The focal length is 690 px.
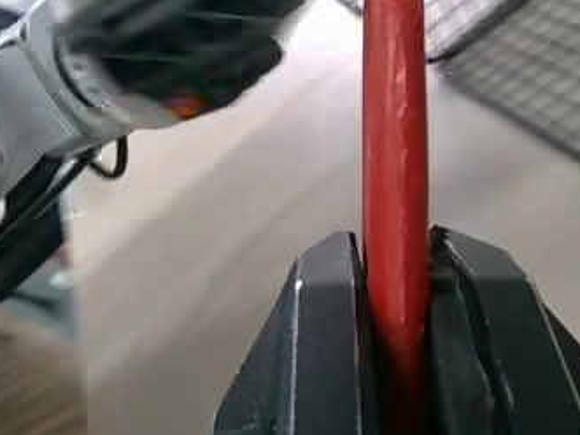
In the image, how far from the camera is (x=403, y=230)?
0.073 m

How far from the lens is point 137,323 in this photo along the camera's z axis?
0.377 m

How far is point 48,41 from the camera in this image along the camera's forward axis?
278mm

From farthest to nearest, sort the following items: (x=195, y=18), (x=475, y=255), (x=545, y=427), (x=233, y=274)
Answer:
1. (x=233, y=274)
2. (x=195, y=18)
3. (x=475, y=255)
4. (x=545, y=427)

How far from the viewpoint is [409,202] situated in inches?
2.92

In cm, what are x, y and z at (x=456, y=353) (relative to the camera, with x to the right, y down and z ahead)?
(1.6, 1.3, 6.7)

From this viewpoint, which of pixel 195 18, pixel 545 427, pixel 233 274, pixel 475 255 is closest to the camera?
pixel 545 427

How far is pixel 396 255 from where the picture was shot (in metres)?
0.073

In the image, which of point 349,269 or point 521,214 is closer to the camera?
point 349,269

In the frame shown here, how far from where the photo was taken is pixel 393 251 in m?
0.073

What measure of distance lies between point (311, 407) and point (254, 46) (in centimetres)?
19.1

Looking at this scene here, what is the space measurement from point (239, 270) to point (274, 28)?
0.157 meters

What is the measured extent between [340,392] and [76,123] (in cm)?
26.5

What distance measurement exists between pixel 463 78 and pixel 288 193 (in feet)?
0.367

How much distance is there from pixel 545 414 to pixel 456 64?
0.321 metres

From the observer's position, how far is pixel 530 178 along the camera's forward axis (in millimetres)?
274

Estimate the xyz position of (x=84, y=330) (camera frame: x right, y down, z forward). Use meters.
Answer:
(-0.118, 0.065, 0.408)

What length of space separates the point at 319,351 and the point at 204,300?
29.6 cm

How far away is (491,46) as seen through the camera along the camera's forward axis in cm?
35.2

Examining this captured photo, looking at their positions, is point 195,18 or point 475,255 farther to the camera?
point 195,18

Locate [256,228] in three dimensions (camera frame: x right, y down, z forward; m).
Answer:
(-0.017, 0.006, 0.376)

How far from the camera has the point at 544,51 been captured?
0.324m

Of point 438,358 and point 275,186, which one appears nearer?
point 438,358
